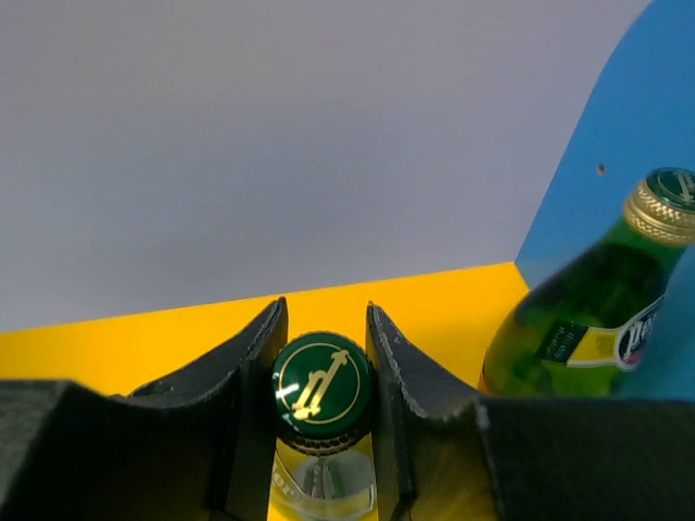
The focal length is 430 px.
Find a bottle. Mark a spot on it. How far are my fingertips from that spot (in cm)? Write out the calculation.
Where the fingertips would meet: at (328, 313), depth: about 14.9 cm
Bottle: at (572, 339), depth: about 19.2 cm
Forward = object depth - fingertip depth = 19.2 - 14.9 = 4.3 cm
Right of the fingertips: about 10.9 cm
Down from the fingertips: about 1.7 cm
Distance = sqrt(forward^2 + right^2 + down^2) = sqrt(4.3^2 + 10.9^2 + 1.7^2) = 11.8 cm
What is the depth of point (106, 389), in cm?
29.1
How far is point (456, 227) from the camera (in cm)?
33.4
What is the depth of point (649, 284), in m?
0.170
